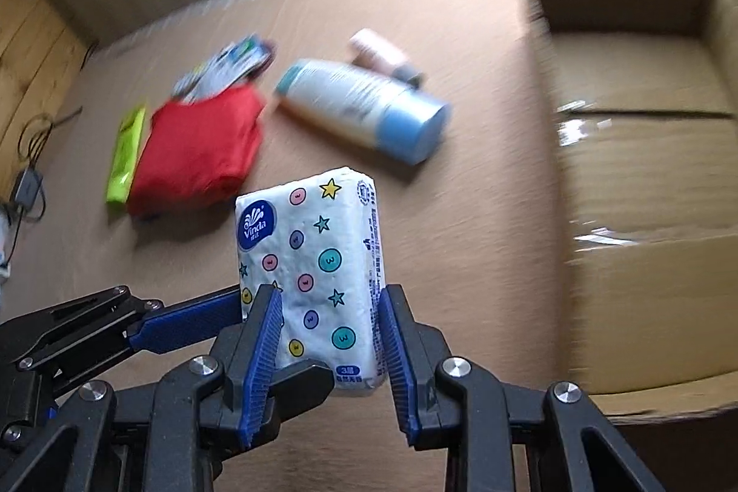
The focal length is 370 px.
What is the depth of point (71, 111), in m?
0.567
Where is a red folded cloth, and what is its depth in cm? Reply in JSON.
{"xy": [199, 154], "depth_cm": 26.4}
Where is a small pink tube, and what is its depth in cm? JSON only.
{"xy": [378, 51], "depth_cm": 26.2}
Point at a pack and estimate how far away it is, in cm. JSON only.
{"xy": [321, 245], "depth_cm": 11.5}
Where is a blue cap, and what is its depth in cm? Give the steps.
Location: (414, 125)
Edge pixels: (384, 113), (439, 140)
Apparent size = √((439 - 384)² + (140 - 113)²) = 61 px
Physical size ≈ 3.8 cm
Distance from the camera = focal length × physical size / apparent size = 370 × 3.8 / 61 = 23.0 cm
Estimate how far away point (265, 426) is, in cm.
7.9
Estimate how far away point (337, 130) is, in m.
0.256
